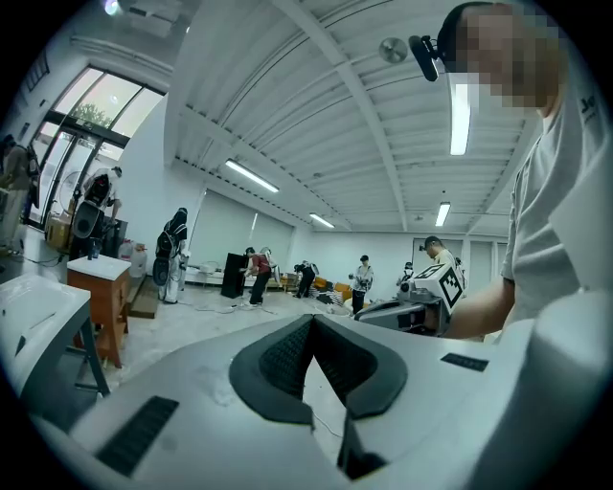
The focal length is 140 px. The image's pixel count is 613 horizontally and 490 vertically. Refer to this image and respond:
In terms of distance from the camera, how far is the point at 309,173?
2677 mm

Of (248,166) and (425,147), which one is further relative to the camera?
(248,166)

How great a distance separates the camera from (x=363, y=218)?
4324 mm

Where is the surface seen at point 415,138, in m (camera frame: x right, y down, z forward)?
(1.338, -1.342, 1.332)

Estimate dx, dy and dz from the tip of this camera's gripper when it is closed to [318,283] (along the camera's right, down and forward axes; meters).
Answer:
(0.338, 1.351, 4.964)

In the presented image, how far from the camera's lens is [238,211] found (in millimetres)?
4061

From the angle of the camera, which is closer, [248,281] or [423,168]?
[423,168]

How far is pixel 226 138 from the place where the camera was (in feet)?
5.873

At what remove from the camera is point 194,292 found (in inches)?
104.17

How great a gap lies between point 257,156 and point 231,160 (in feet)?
1.500

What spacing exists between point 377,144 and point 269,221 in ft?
13.143

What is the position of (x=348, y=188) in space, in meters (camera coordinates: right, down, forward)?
(0.834, -1.203, 2.905)

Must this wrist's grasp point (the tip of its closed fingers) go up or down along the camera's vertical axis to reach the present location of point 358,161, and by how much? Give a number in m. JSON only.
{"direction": "up", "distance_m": 1.394}

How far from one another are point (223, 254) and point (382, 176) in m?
4.332

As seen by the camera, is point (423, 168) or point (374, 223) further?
point (374, 223)

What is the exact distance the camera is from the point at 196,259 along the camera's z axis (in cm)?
328.4

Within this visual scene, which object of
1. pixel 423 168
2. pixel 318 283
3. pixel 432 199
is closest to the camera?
pixel 423 168

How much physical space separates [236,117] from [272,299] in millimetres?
3952

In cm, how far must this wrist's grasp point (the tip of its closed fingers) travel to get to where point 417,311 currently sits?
17.1

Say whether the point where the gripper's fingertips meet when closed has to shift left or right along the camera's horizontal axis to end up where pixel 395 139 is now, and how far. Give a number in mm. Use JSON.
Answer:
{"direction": "right", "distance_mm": 1107}

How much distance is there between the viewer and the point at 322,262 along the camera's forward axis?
544.6 centimetres

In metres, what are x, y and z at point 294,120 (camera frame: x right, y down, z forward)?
(-0.184, -1.609, 1.526)

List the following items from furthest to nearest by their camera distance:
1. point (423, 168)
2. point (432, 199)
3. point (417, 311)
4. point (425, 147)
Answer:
point (432, 199), point (423, 168), point (425, 147), point (417, 311)

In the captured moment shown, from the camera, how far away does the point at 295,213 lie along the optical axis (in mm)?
5276

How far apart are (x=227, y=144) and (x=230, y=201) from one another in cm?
227.4

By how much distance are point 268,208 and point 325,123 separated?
3565 millimetres

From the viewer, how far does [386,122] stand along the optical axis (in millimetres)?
1283
